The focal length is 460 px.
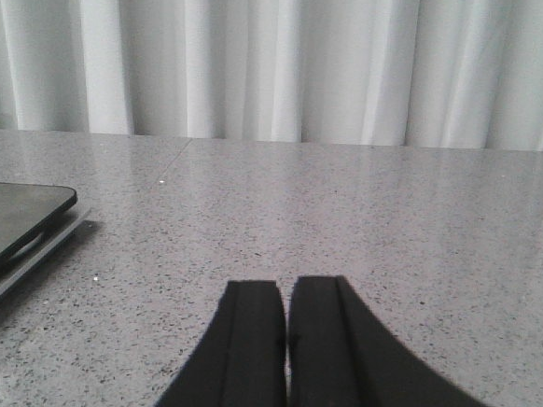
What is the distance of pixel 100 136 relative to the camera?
69.1 centimetres

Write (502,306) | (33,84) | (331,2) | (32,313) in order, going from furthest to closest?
(33,84), (331,2), (502,306), (32,313)

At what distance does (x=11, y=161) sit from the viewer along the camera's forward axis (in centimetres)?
56.6

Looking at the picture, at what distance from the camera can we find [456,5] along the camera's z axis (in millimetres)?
632

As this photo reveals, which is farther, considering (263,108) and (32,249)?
(263,108)

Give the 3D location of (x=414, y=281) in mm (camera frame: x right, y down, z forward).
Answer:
(104, 56, 336)

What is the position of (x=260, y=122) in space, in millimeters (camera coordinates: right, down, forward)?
(-17, -125, 709)

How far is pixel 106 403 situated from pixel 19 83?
0.610m

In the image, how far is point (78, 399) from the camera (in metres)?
0.228

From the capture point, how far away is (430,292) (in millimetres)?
324

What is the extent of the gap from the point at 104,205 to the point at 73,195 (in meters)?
0.079

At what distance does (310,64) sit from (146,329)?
19.79 inches

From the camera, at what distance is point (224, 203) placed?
0.466 metres

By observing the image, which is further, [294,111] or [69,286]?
[294,111]

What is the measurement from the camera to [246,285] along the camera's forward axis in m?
0.104

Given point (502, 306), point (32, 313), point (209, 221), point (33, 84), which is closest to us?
point (32, 313)

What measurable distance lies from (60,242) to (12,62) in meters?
0.445

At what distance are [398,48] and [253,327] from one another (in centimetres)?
64.1

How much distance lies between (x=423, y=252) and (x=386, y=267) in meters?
0.044

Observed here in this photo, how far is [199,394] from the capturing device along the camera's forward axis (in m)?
0.069

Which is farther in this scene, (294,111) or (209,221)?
(294,111)

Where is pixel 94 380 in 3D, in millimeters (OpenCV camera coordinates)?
(-89, 89, 239)

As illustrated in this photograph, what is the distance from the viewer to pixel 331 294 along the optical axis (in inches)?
3.96
